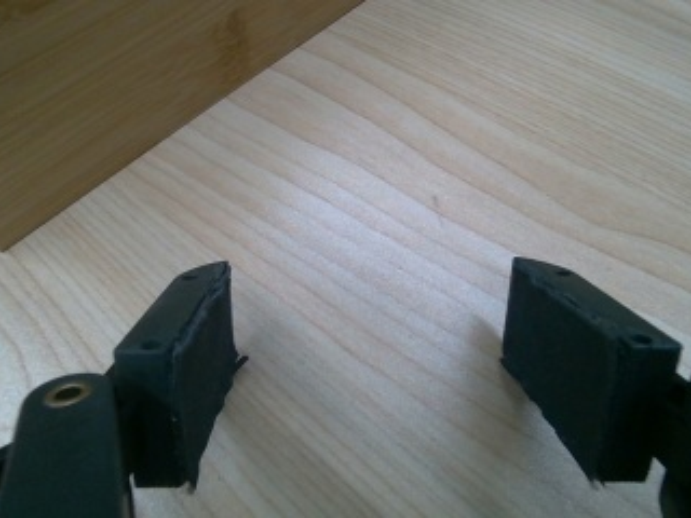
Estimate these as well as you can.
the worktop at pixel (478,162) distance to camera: 0.13 m
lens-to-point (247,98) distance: 0.15 m
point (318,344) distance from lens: 0.11 m
